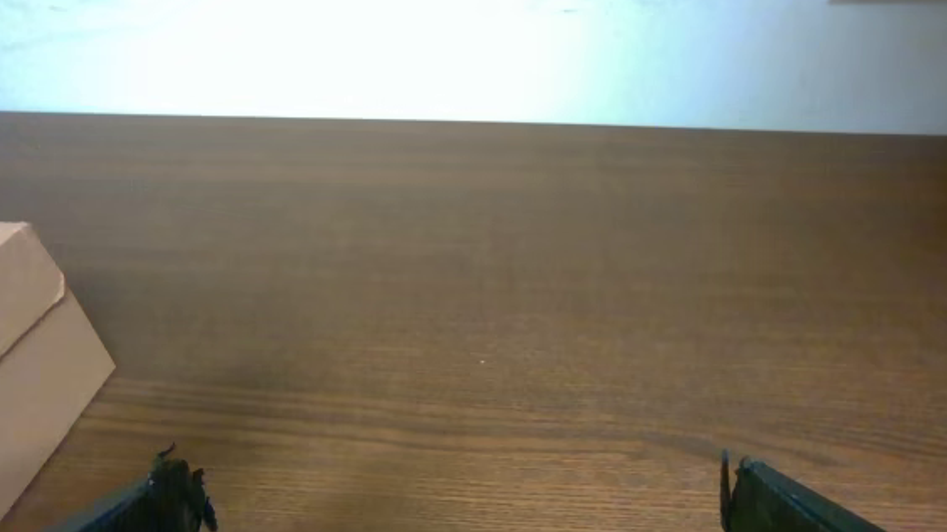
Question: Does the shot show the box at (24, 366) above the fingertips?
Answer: yes

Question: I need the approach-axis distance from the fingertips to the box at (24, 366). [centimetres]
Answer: 13.9 centimetres

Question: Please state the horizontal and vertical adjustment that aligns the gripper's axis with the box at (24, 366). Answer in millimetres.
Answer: 205 millimetres left, 65 millimetres down

